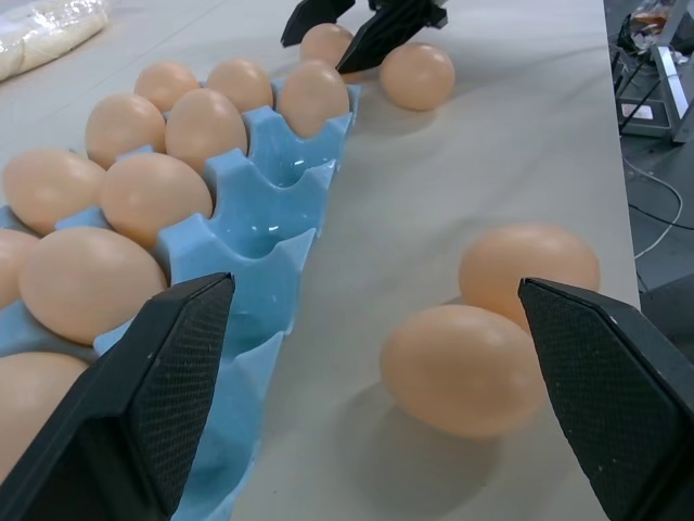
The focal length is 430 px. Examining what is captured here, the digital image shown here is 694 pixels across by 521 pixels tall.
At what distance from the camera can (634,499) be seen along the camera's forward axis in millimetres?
63

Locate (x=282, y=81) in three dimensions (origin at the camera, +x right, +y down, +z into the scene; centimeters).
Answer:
(-3.6, -10.3, 24.4)

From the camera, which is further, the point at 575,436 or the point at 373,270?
the point at 373,270

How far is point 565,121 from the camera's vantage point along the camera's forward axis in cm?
26.3

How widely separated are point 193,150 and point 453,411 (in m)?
0.15

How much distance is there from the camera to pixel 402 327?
137mm

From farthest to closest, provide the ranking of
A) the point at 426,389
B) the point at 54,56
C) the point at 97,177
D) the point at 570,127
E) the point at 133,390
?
the point at 54,56
the point at 570,127
the point at 97,177
the point at 426,389
the point at 133,390

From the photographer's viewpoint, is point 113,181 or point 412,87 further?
point 412,87

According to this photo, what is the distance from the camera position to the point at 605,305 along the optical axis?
75mm

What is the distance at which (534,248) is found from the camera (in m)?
0.14

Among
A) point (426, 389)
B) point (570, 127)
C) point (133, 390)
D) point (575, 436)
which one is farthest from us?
point (570, 127)

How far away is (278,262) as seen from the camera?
6.03 inches

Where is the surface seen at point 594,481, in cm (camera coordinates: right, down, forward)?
(4.3, 3.8, 7.3)

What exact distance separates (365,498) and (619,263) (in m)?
0.14

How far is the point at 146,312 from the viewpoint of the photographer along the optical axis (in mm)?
73

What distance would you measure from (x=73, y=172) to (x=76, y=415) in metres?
0.16

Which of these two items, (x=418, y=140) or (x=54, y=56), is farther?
(x=54, y=56)

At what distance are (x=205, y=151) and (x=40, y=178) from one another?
66 millimetres

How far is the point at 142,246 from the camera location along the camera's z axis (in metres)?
0.16

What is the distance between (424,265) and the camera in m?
0.19

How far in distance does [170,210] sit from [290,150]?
79 mm

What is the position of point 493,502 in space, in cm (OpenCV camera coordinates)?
(4.2, 6.8, 12.0)

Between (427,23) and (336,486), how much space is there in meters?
0.28
